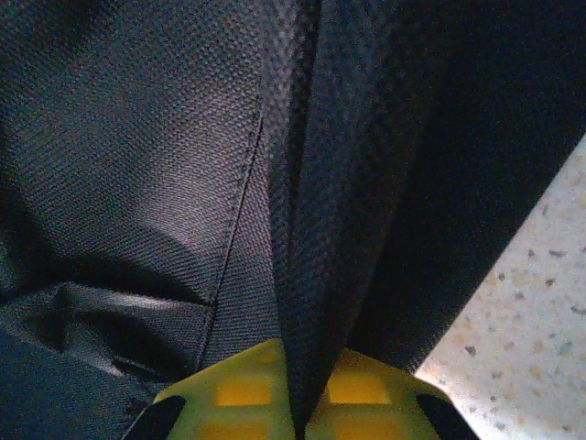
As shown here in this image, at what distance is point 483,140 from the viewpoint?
71 millimetres

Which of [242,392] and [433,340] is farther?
[433,340]

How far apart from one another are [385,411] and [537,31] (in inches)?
2.82

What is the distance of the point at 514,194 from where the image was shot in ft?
0.25

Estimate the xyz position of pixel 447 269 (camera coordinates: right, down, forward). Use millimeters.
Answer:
(35, 10, 81)

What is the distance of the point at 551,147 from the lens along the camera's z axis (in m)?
0.07

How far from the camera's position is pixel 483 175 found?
0.241 ft

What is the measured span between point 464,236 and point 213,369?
2.38 inches

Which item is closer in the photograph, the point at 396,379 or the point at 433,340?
the point at 396,379

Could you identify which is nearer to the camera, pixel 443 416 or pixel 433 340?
pixel 443 416

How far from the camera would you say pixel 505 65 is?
0.215 feet

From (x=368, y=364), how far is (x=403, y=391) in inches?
0.45

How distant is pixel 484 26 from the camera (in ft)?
0.21

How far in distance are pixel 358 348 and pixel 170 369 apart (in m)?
0.07

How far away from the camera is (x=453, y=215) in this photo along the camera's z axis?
7.6 centimetres

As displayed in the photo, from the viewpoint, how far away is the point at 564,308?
80 millimetres

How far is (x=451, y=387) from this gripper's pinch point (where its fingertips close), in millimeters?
41

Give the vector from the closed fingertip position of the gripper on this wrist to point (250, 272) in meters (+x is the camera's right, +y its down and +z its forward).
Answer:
(-0.014, -0.021, 0.006)

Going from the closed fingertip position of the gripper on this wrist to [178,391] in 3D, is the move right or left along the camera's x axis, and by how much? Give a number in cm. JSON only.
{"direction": "left", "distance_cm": 2.3}

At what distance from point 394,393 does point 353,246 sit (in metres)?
0.03

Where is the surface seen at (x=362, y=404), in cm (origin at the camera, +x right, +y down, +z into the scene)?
(1.2, 3.1, 6.1)

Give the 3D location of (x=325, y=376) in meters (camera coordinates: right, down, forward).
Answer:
(0.006, 0.027, 0.064)

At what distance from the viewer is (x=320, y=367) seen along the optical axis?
0.203ft
